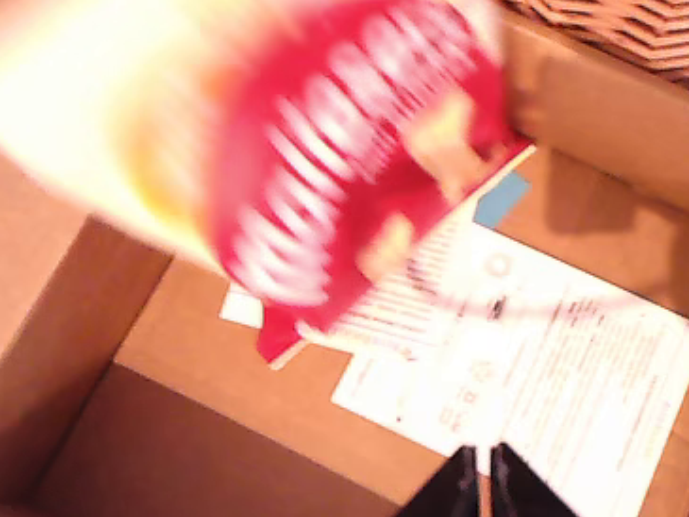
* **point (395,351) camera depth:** 0.293 m
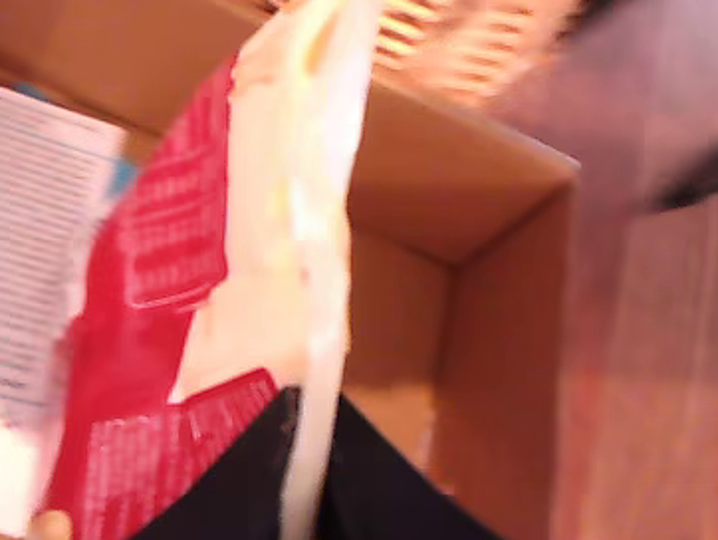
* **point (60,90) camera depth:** 0.262 m
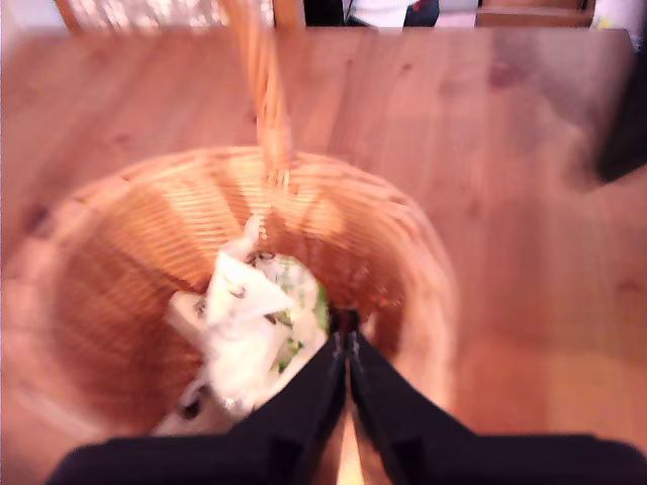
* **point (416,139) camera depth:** 0.492 m
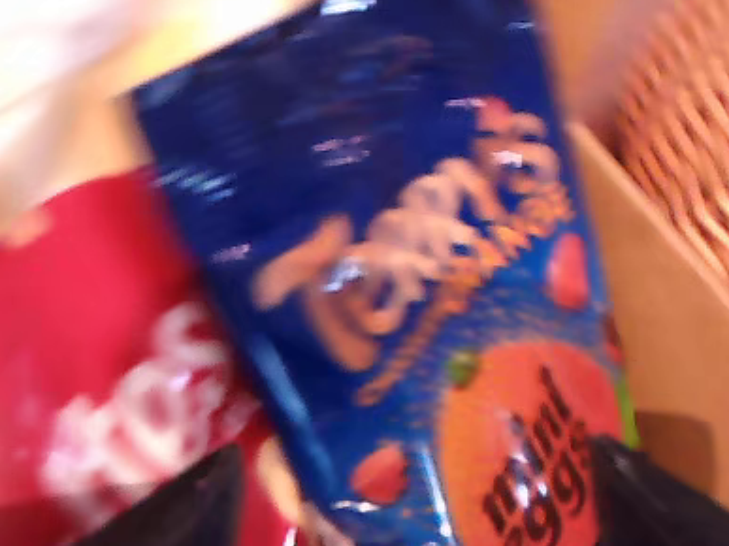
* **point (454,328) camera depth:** 0.164 m
